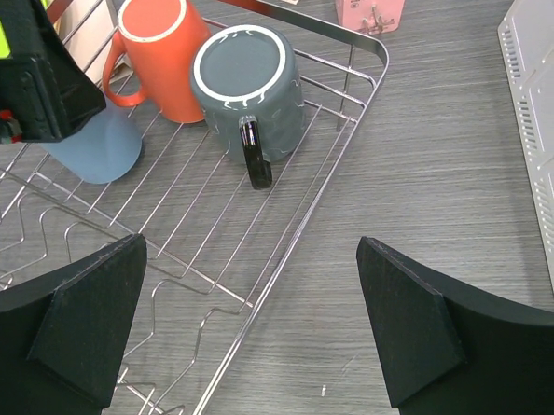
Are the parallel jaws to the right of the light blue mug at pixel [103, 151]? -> Yes.
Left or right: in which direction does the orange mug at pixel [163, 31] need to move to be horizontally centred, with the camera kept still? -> Right.
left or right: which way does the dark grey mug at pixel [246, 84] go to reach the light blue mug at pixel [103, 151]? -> Left.
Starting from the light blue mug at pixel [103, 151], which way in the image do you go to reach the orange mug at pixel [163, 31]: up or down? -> Up.
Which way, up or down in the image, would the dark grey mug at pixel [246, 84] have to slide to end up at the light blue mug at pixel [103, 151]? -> Down.
